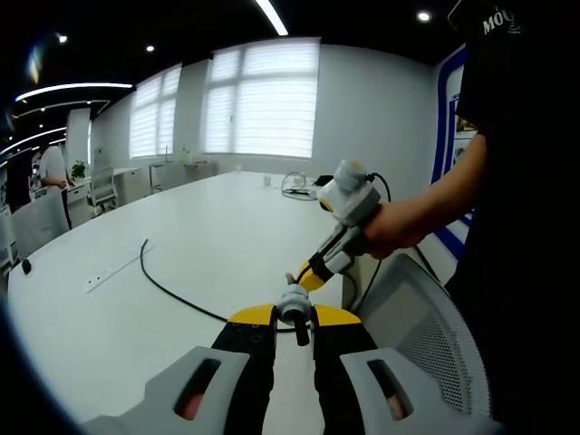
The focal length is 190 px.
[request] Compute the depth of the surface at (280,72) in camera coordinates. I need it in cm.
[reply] 213.9
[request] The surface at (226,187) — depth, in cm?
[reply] 134.1
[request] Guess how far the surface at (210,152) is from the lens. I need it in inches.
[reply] 111.7
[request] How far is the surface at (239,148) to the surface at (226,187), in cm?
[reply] 163.5
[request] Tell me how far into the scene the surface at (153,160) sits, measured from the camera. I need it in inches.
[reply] 128.5
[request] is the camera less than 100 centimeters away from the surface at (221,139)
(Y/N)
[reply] N.
